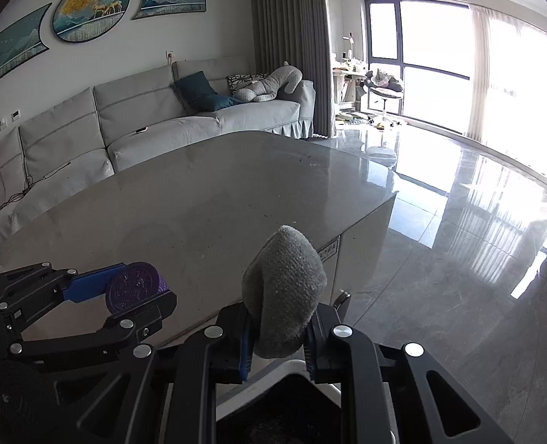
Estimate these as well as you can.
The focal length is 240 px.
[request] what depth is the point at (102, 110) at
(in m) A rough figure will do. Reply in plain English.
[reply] The point at (102, 110) sits 1.33 m from the camera.
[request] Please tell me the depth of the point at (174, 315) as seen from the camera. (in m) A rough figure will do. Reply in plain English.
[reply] The point at (174, 315) is at a depth of 0.22 m.
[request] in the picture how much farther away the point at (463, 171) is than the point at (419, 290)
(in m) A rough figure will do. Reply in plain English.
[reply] Taking the point at (419, 290) as the reference, the point at (463, 171) is farther away by 0.92 m.
